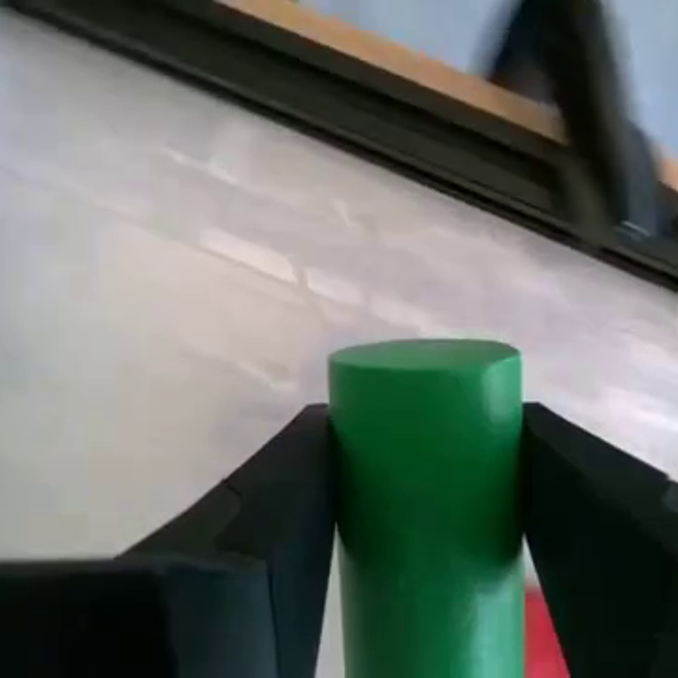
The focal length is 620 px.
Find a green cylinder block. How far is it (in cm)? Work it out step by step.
Location: (424, 394)
Endpoints: (341, 511), (516, 508)
Size in the image = √((516 − 341)² + (511 − 508)²) = 175 px
True size ≈ 2.6 cm
Distance = focal length × true size ÷ size in the image = 620 × 2.6 ÷ 175 = 9.2 cm
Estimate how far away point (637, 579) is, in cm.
6.6
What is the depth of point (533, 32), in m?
0.171
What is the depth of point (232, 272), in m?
0.188
